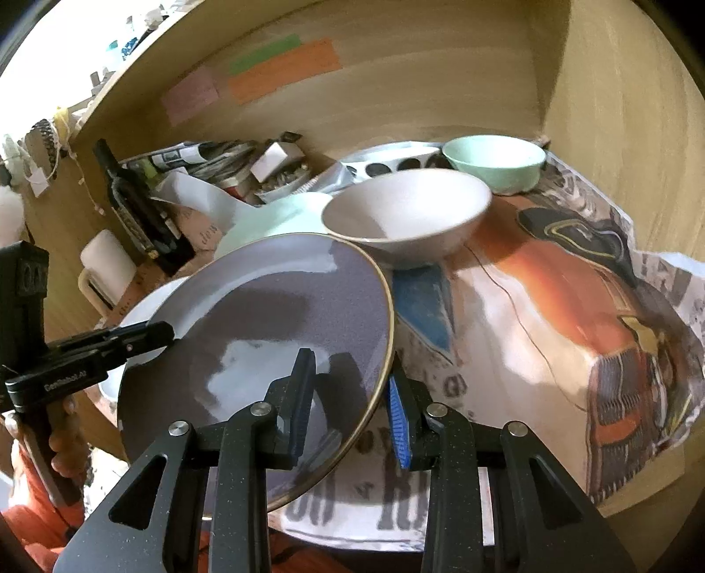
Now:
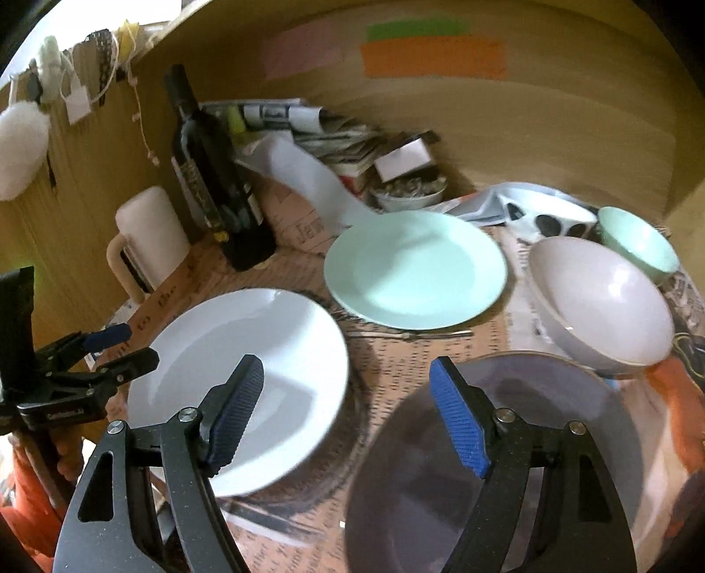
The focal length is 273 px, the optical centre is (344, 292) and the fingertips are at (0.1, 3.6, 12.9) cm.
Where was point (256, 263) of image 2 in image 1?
[179, 267]
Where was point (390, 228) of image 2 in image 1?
[265, 216]
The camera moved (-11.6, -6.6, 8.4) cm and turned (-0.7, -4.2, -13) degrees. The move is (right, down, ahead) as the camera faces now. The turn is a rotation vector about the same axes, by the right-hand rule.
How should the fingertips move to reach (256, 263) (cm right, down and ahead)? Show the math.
Match in image 1: (179, 267)
Lens distortion: too large to triangulate
Estimated depth ≈ 33.5 cm
Right of the camera ≈ -11.4 cm
Down from the camera ≈ -3.7 cm
From the fingertips = (right, down, depth) - fingertips = (-11.4, -3.7, 33.5) - (0.1, 3.6, 12.9) = (-11.5, -7.3, 20.6) cm
If I closed now, would that point be between the fingertips? no
